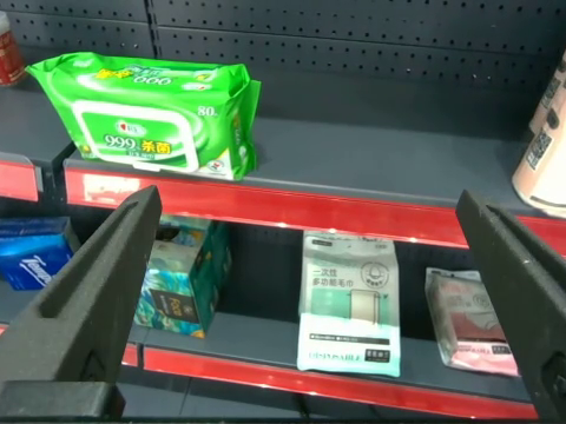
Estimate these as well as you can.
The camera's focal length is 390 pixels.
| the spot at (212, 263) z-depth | 65.0 cm. |
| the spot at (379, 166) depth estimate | 41.2 cm. |
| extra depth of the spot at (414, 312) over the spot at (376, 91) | 18.1 cm. |
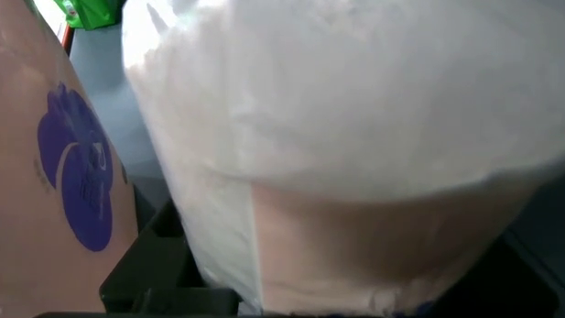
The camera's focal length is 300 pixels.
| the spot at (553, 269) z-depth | 14.9 cm. |
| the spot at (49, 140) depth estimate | 12.5 cm. |
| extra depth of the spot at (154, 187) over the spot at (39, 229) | 14.2 cm. |
